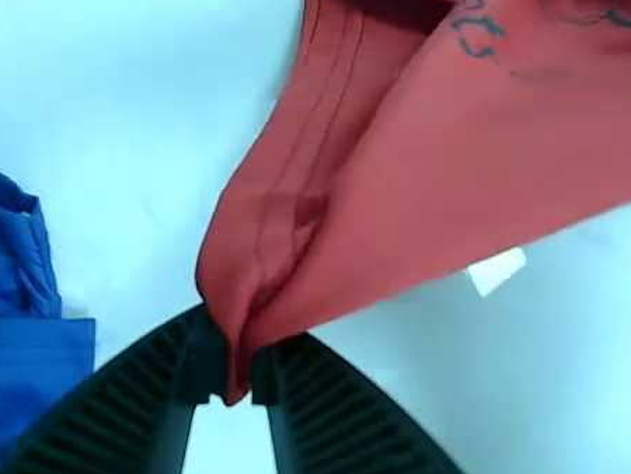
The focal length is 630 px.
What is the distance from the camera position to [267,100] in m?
0.255

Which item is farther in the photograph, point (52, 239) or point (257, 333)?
point (52, 239)

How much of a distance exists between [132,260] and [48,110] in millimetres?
70

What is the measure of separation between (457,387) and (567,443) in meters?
0.052

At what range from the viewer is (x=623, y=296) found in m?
0.273

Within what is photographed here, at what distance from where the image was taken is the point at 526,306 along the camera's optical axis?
0.271 metres

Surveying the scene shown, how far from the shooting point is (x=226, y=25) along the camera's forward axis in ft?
0.823

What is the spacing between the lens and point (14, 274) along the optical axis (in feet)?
0.807

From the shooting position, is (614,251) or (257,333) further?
(614,251)

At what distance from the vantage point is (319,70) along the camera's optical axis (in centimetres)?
23.7

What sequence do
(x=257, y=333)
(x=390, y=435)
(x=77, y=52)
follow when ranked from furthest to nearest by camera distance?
(x=77, y=52), (x=257, y=333), (x=390, y=435)

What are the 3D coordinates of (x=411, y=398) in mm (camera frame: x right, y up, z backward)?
(40, -68, -273)

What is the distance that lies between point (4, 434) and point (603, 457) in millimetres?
248

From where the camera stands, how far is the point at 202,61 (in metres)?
0.252

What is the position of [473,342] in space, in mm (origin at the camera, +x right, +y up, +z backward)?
(65, -44, -272)

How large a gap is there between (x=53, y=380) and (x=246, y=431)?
0.270 feet

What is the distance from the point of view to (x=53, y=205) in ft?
0.838

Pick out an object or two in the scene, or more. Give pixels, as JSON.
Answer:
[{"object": "red shirt", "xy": [488, 136]}]
